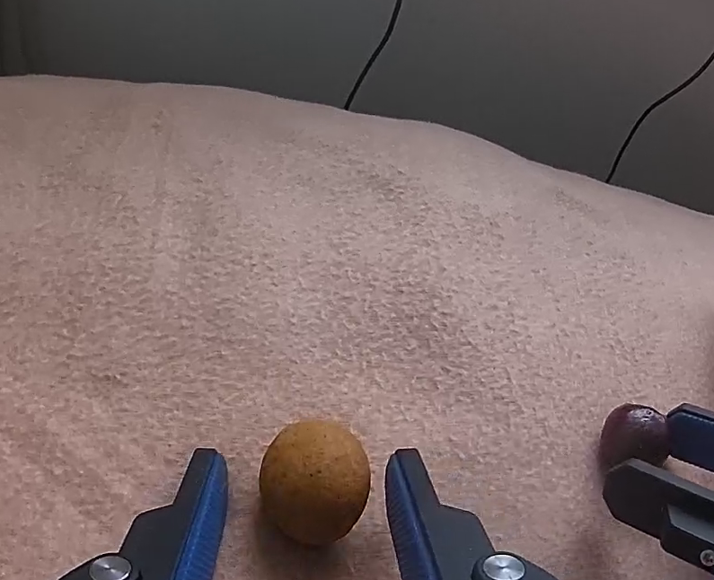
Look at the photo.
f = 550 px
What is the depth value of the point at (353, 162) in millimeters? Roughly 217 millimeters
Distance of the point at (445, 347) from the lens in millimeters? Roughly 167 millimeters
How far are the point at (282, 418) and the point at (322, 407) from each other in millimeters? Roughly 12 millimeters
